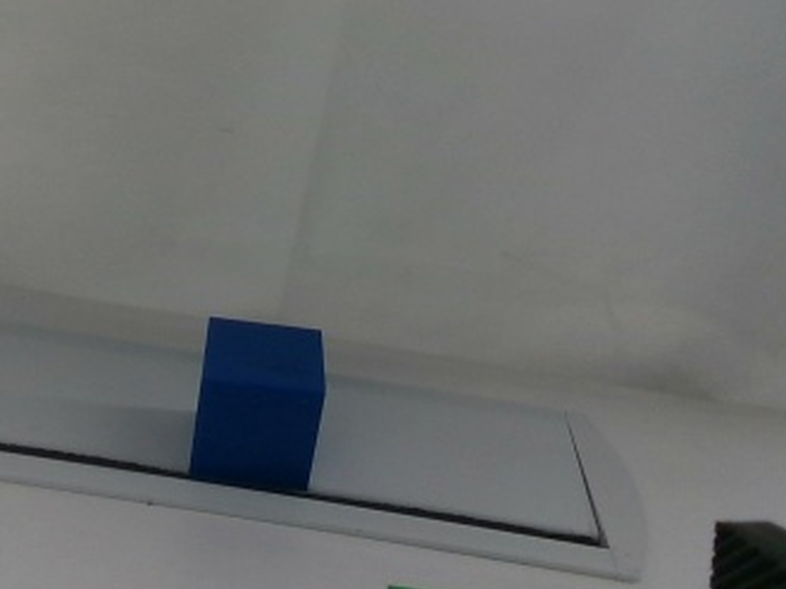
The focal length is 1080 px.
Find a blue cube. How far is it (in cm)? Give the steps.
Position in the image: (256, 397)
Opposite edges: (249, 487), (271, 324)
Apparent size = sqrt((271 - 249)^2 + (487 - 324)^2) = 164 px
Physical size ≈ 6.5 cm
Depth = focal length * physical size / apparent size = 1080 * 6.5 / 164 = 42.8 cm
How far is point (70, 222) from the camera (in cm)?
55.1
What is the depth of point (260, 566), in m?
0.383
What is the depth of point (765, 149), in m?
0.515
